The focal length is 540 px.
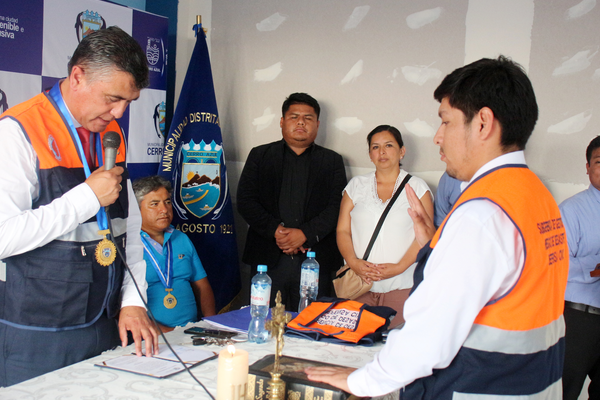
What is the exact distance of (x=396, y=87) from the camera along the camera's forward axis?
3.78m

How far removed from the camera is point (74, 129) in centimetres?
169

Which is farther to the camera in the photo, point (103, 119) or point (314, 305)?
point (314, 305)

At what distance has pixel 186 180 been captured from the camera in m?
3.73

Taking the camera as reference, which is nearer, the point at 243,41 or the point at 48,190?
the point at 48,190

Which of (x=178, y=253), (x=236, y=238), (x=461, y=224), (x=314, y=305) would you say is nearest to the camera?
(x=461, y=224)

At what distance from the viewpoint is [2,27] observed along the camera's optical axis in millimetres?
2764

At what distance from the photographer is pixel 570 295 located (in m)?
2.80

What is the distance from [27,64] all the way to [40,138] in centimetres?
163

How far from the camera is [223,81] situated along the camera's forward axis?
4344mm

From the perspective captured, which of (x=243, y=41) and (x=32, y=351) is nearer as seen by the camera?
(x=32, y=351)

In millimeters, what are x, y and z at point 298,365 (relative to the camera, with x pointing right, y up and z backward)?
(-4, -463, -1502)

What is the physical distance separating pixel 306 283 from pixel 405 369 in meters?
1.50

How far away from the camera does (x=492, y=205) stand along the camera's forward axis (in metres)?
1.19

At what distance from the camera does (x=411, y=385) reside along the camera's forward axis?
1.29 m

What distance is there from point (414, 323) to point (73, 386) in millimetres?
913

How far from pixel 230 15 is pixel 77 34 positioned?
1.43 metres

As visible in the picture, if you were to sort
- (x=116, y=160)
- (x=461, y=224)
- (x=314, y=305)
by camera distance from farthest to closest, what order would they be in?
1. (x=314, y=305)
2. (x=116, y=160)
3. (x=461, y=224)

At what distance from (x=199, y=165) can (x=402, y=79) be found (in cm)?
153

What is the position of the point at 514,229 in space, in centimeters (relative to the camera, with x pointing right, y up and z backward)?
(46, -6, -118)

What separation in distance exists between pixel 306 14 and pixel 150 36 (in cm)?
116

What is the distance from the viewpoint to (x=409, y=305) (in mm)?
1220

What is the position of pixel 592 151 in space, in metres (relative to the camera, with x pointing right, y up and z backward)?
(1.57, 0.26, -2.96)
